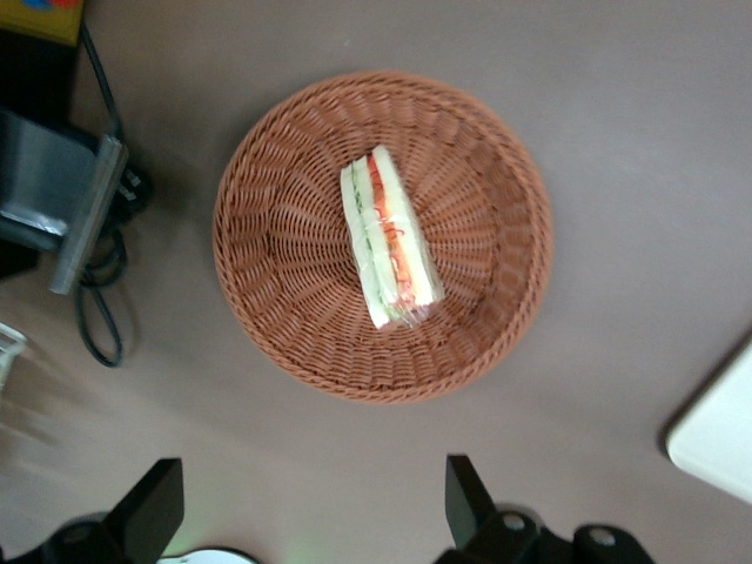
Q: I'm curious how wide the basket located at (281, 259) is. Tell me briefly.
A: 29.2 cm
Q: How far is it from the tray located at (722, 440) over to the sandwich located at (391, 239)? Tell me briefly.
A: approx 42.7 cm
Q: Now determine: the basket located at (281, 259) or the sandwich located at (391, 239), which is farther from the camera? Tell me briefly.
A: Probably the basket.
